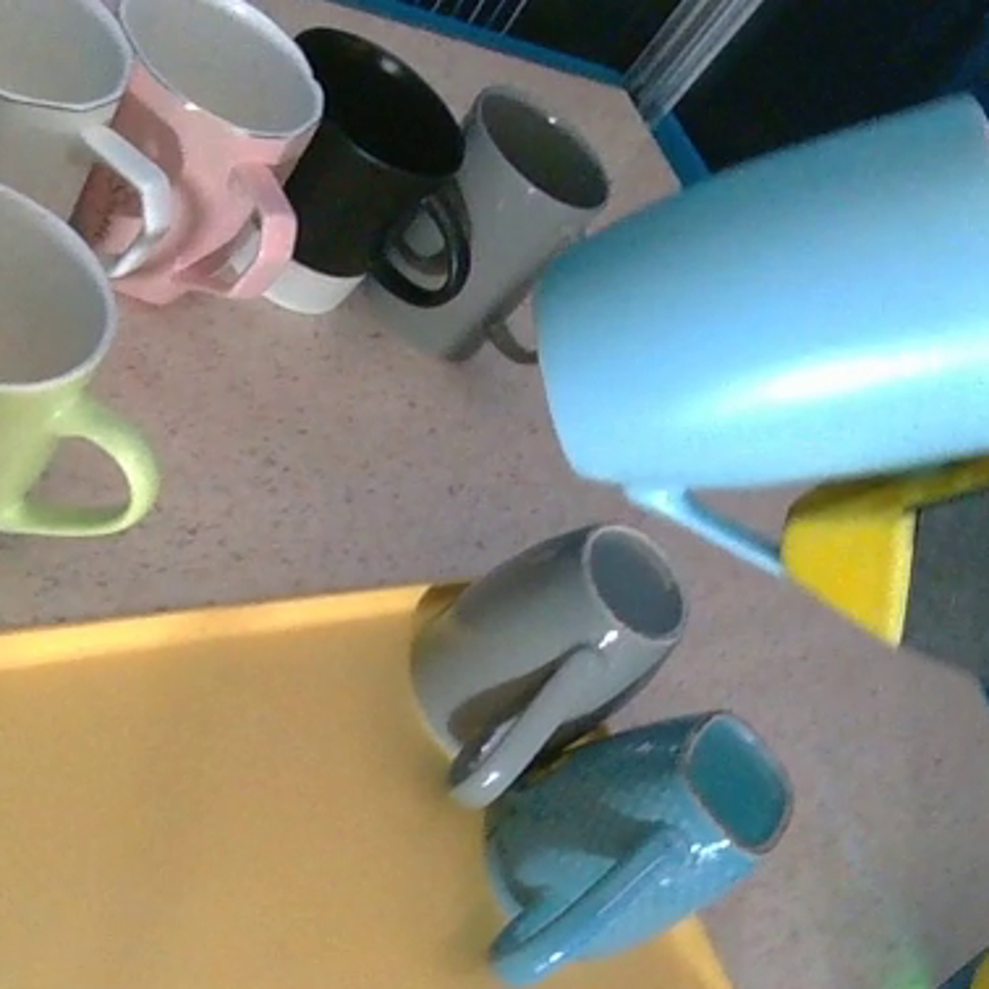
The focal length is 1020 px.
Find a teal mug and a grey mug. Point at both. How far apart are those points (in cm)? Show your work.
Teal mug: pixel (637, 838), depth ~ 35.4 cm
Grey mug: pixel (545, 642), depth ~ 37.8 cm
Gap across the image ~ 7.4 cm
Depth gap = 37.8 - 35.4 = 2.4 cm
Total distance = sqrt(gap across the image**2 + depth gap**2) = sqrt(7.4**2 + 2.4**2) = 7.8 cm
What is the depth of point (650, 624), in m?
0.380
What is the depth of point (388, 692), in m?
0.427
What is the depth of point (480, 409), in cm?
55.2
